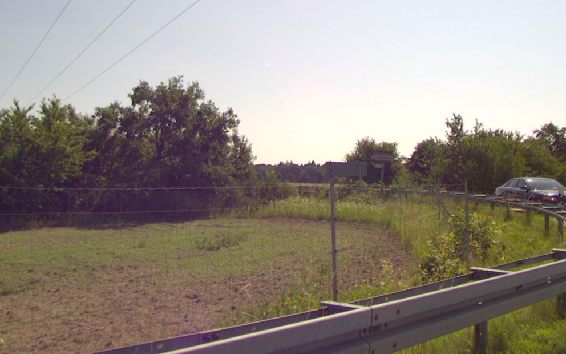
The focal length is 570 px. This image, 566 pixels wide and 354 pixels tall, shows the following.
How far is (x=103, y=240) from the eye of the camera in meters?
19.3

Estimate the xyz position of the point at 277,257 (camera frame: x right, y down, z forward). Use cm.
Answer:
(-19, 214, 1576)

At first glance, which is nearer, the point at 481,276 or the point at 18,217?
the point at 481,276

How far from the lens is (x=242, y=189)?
32.2 m

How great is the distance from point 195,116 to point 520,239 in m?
19.8

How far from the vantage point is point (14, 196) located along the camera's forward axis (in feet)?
83.2

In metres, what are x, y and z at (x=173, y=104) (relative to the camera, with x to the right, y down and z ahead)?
(-5.69, -3.57, 28.74)

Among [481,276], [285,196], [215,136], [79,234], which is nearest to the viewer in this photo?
[481,276]

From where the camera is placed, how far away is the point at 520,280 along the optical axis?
1053 centimetres

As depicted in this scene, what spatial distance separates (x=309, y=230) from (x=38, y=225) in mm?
12038

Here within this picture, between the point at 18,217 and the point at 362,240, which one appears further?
the point at 18,217

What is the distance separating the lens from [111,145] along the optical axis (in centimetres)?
3123

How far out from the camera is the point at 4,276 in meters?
12.1

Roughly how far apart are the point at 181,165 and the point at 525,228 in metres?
19.6

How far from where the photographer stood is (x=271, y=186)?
114 ft

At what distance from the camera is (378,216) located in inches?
1024

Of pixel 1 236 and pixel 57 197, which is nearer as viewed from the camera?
pixel 1 236

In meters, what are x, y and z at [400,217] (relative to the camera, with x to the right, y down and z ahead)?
(4.36, 1.47, 22.26)

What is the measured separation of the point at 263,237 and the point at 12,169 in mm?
11747

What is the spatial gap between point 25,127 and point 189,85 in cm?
875

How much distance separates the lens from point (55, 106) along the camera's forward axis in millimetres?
28549

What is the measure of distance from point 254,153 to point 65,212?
1443 centimetres

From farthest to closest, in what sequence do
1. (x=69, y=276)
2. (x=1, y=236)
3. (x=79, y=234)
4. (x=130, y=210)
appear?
(x=130, y=210), (x=79, y=234), (x=1, y=236), (x=69, y=276)
